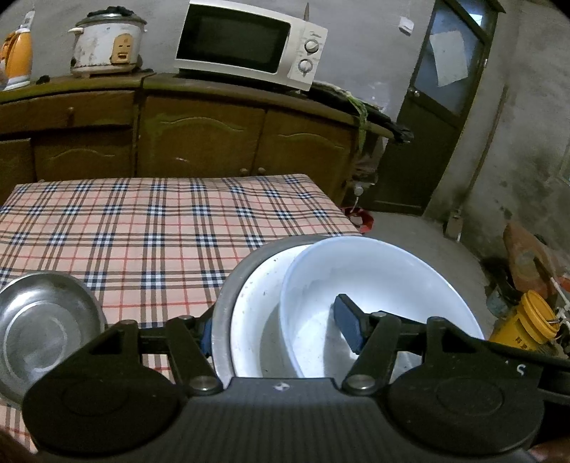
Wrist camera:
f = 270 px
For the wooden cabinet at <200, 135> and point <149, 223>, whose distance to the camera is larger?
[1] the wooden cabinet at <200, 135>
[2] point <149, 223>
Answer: 1
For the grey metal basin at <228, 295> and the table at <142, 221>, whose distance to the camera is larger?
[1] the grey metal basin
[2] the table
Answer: 2
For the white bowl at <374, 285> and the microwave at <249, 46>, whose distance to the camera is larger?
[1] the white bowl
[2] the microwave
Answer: 2
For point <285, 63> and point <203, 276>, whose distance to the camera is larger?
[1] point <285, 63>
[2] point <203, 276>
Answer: 1
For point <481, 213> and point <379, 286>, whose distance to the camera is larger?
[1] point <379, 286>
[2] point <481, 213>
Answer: 2
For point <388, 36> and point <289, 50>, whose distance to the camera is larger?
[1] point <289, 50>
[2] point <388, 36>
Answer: 2
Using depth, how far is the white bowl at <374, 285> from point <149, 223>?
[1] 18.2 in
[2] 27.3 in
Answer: 1
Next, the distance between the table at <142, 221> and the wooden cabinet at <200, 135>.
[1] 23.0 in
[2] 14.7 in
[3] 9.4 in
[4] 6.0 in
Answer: 2
